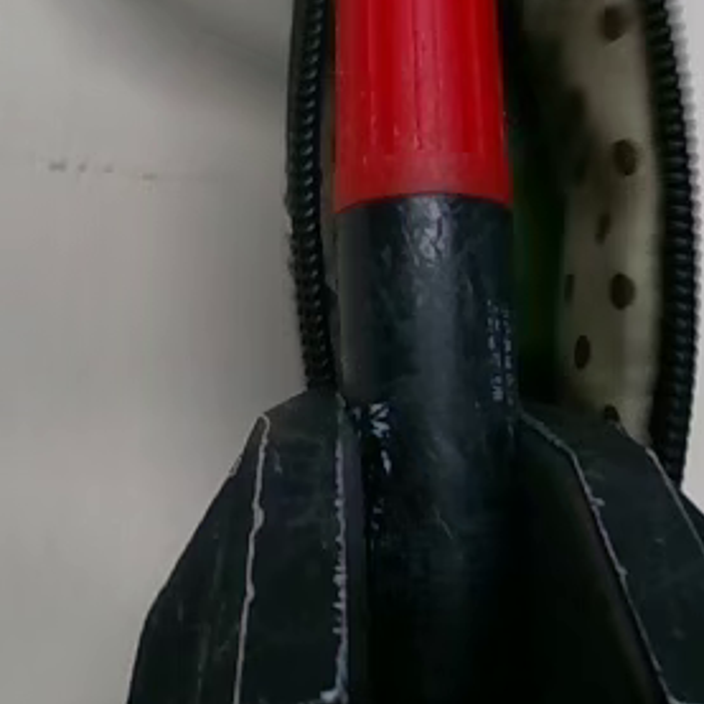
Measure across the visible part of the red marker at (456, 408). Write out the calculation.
Real size ≈ 1.4 cm
Opposite edges: (358, 413), (515, 406)
Size in the image = sqrt((515 - 358)^2 + (413 - 406)^2) = 157 px
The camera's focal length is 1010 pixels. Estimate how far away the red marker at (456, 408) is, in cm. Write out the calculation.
Depth = focal length * real size / size in the image = 1010 * 1.4 / 157 = 9.0 cm
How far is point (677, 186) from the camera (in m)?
0.126
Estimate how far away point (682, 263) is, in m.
0.125
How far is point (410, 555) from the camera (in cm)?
8.3
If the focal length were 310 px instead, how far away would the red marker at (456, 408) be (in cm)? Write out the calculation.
Depth = focal length * real size / size in the image = 310 * 1.4 / 157 = 2.8 cm
